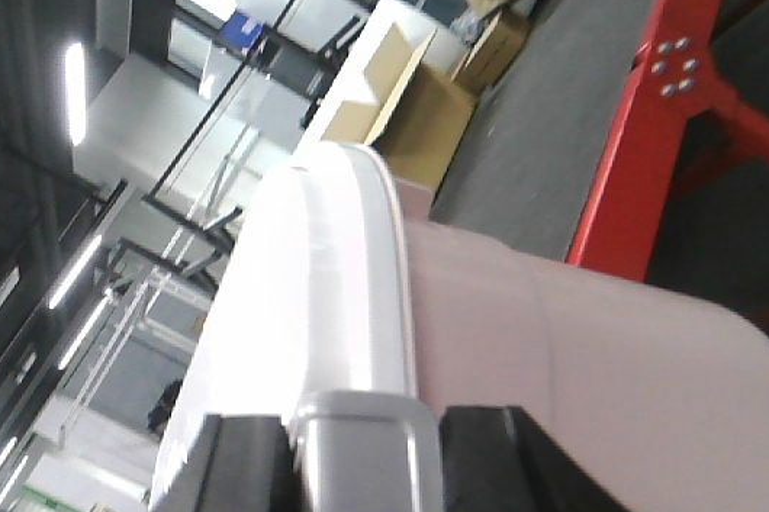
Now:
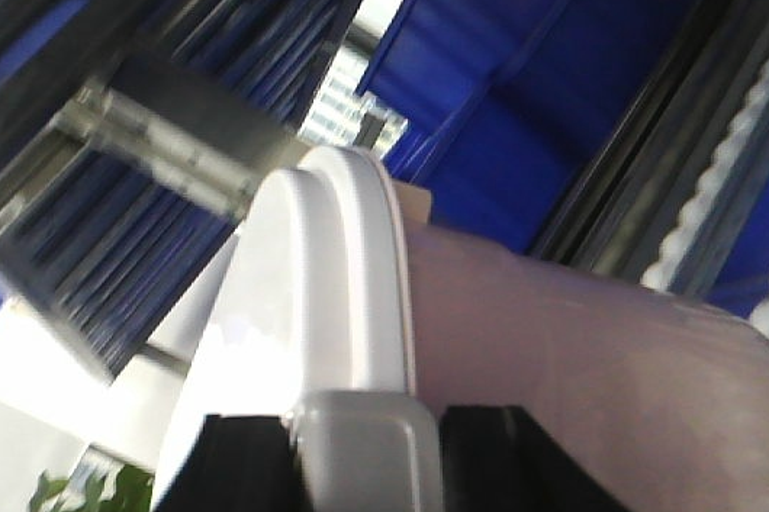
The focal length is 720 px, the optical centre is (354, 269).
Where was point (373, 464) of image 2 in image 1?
[372, 470]
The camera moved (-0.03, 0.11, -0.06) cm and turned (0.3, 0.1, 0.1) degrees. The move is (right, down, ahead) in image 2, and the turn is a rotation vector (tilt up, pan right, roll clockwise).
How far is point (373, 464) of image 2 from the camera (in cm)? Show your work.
Match in image 1: (372, 470)
Lens distortion: small
Without the rotation = (372, 470) rotated by (-0.3, -0.1, -0.1) degrees = (371, 474)
Parallax in y = 474 - 464 = 10 px
Pixels from centre = 474 - 269 = 205 px
Depth = (focal length * move down - pixels from centre * move ahead) / parallax = (720 * 0.11 - 205 * (-0.06)) / 10 = (79.2 - (-12.3)) / 10 = 91.5 / 10 = 9.2 cm
